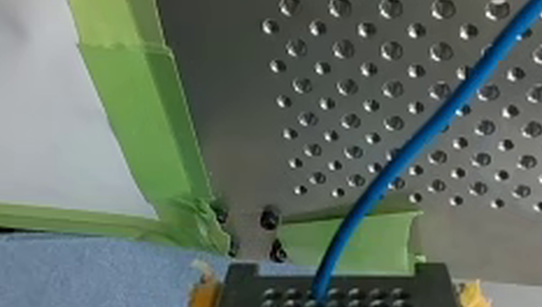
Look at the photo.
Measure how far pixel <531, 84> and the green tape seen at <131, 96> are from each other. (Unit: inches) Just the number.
7.5

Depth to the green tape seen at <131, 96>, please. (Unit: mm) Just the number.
358

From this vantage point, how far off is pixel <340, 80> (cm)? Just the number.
31.8

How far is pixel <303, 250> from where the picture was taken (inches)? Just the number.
16.0

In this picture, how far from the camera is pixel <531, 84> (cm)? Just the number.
29.6

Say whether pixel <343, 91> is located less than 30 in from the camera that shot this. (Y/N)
Y

